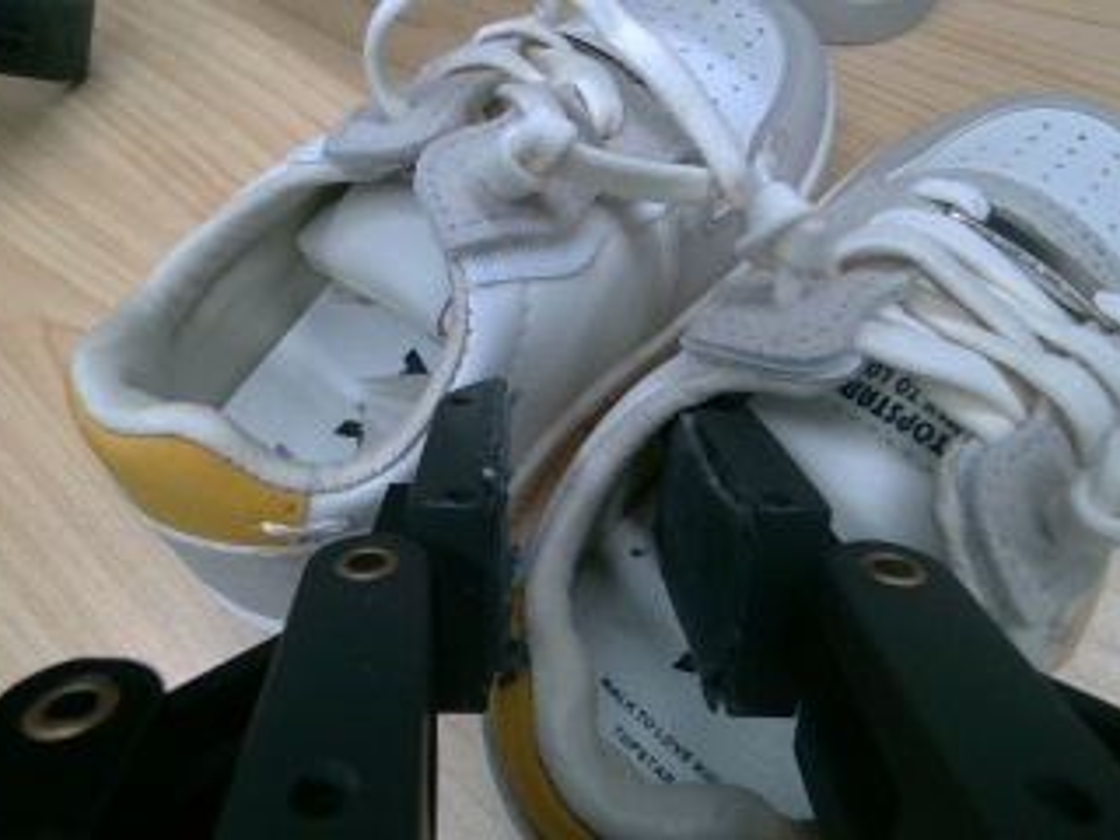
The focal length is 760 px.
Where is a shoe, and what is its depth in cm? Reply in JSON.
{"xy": [484, 236], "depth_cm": 10.2}
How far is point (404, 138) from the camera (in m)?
0.107
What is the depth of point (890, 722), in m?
0.055
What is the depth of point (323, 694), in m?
0.053
